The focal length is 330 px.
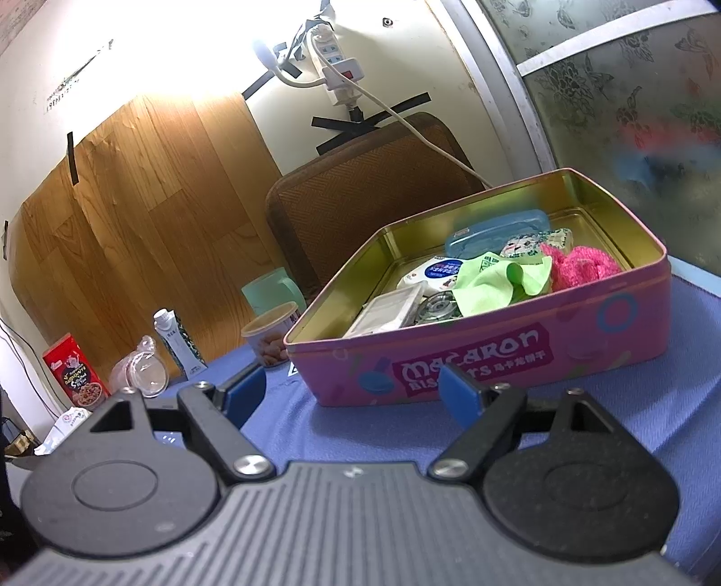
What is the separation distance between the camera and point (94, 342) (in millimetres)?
623

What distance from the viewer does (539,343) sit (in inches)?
6.91

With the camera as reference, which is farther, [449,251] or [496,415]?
[449,251]

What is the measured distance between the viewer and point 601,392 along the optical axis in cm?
15.7

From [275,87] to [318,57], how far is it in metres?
0.100

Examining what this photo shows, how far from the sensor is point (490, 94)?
1.655ft

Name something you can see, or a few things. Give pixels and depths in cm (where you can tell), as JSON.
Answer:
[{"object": "white packet", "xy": [435, 271], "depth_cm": 40.2}, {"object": "green cloth", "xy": [491, 282], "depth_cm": 26.9}, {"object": "pink fluffy cloth", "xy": [581, 266], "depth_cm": 19.3}, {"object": "clear box", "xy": [390, 309]}, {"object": "blue lid", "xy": [496, 228], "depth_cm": 38.9}]

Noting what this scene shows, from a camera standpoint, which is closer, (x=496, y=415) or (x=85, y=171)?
(x=496, y=415)

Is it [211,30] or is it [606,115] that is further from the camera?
[211,30]

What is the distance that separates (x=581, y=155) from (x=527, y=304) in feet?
1.461

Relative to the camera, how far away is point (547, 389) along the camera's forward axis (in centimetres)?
18.5

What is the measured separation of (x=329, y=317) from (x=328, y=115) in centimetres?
38.5

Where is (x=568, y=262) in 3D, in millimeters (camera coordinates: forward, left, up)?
(209, -159, 19)

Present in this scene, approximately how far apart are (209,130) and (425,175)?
0.397 metres

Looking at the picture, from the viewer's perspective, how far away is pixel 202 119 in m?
0.516

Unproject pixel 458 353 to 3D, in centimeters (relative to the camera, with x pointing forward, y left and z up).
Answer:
(20.0, -6.7, -4.0)

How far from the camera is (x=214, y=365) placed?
1.790ft

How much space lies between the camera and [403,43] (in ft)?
1.661
